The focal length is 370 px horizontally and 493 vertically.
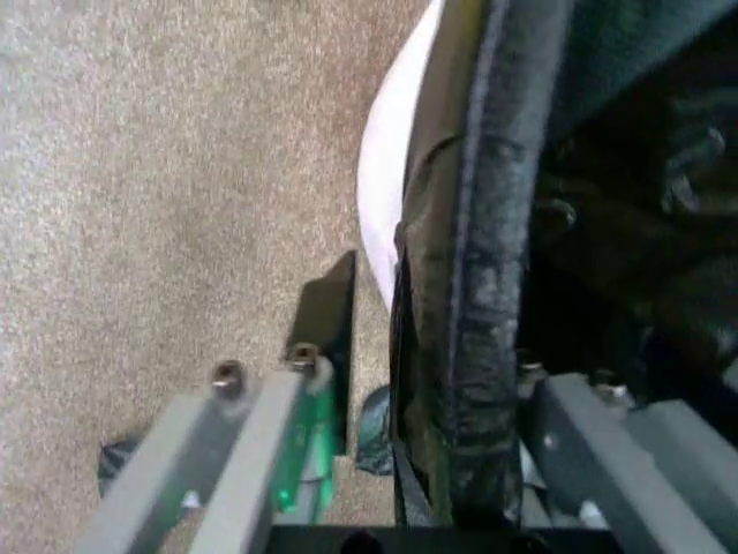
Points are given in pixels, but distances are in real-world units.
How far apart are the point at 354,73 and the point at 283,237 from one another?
11.6 centimetres

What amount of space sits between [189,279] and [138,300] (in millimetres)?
34

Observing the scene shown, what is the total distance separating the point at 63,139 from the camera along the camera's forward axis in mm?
237

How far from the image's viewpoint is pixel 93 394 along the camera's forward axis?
10.02 inches

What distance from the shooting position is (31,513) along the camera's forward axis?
0.811 feet

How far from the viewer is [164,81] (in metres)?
0.258

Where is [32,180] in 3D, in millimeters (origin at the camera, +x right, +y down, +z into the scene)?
(-207, -46, 231)

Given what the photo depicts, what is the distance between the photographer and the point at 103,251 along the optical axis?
0.249 meters

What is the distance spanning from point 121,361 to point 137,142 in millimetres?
114

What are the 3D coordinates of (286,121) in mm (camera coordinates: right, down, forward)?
(-62, -92, 290)

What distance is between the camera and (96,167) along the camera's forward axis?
0.245 metres

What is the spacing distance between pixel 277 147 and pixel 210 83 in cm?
5.6

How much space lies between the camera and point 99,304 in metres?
0.252

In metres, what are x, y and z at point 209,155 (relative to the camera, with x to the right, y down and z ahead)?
(-0.115, -0.068, 0.272)

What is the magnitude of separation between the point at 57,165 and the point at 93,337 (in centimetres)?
8.6

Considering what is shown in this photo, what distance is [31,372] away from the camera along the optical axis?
9.47 inches

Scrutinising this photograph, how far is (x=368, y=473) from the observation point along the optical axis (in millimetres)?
334

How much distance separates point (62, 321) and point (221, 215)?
113mm
